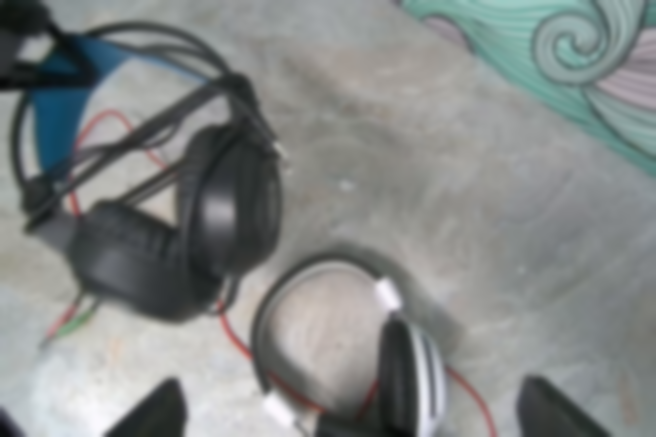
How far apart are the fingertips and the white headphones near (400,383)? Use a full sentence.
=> The white headphones near (400,383) sits 23.9 cm from the gripper's fingertips.
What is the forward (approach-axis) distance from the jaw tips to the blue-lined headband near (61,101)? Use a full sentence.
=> In the pointing direction, the distance still to close between the jaws and the blue-lined headband near (61,101) is 22.0 cm.
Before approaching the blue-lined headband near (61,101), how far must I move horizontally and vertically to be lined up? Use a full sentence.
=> The gripper is lined up with the blue-lined headband near (61,101) once it moves 22.4 cm to the left and 2.2 cm up.
